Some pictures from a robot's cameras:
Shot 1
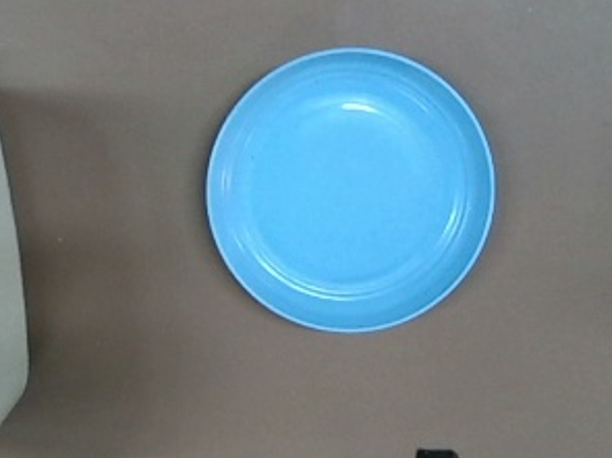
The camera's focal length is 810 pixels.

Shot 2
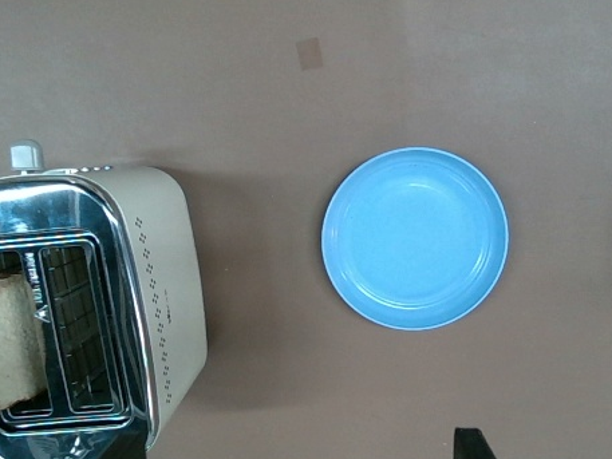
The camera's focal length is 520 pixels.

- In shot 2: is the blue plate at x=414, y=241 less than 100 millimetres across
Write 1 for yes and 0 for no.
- 0
